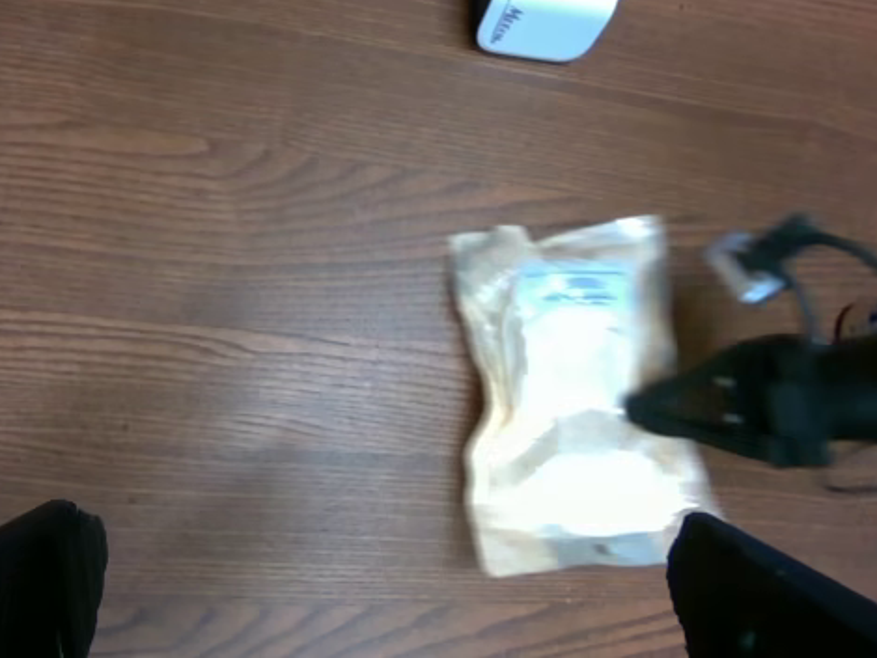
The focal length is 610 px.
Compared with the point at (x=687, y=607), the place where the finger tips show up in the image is higher.
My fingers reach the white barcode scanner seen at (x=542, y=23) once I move 0.11 m to the right, 0.08 m up and 0.39 m forward.
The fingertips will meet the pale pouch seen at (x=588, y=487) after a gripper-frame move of 0.13 m to the right, 0.19 m down and 0.23 m forward.
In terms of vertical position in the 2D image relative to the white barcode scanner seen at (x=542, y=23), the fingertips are further down.
